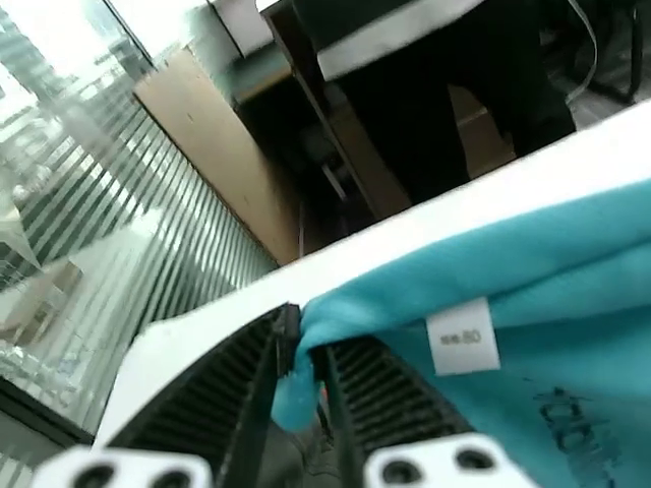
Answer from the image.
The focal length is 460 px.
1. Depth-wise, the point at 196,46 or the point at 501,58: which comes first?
the point at 501,58
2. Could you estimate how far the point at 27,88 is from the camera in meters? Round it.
0.84 meters
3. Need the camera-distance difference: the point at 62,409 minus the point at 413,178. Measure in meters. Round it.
-0.45 meters
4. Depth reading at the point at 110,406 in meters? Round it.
0.65 meters
